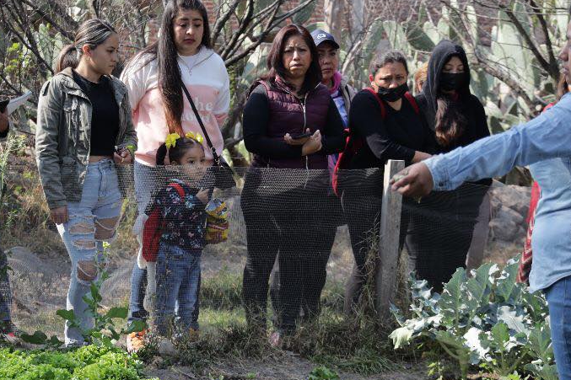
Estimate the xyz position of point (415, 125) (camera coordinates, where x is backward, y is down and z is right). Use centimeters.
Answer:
(-753, -46, 94)

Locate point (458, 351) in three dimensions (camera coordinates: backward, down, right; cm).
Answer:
(-648, 102, 109)

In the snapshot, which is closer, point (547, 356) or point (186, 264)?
point (547, 356)

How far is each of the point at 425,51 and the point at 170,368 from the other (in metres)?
8.62

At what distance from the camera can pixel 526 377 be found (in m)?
6.34

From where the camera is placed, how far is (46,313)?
8.72m

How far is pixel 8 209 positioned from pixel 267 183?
5.85ft

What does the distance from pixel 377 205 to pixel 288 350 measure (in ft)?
4.17

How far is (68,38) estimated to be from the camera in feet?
30.9

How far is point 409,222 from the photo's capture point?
7695 mm

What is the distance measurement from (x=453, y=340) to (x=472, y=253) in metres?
1.73

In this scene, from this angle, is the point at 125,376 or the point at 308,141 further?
the point at 308,141

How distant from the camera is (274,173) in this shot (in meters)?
7.09

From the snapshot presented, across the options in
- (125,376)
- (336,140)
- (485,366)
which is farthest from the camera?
(336,140)

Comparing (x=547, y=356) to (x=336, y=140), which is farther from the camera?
(x=336, y=140)

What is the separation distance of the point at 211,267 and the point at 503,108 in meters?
8.51

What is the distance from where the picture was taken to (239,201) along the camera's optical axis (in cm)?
707

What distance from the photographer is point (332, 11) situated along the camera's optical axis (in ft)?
42.7

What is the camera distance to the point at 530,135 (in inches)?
143

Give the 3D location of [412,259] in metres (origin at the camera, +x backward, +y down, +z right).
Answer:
(-7.64, 0.52, 0.94)

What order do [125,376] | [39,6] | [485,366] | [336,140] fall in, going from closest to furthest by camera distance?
[125,376]
[485,366]
[336,140]
[39,6]

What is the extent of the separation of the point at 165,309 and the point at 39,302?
2.59 meters

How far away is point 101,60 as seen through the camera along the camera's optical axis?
6600 mm
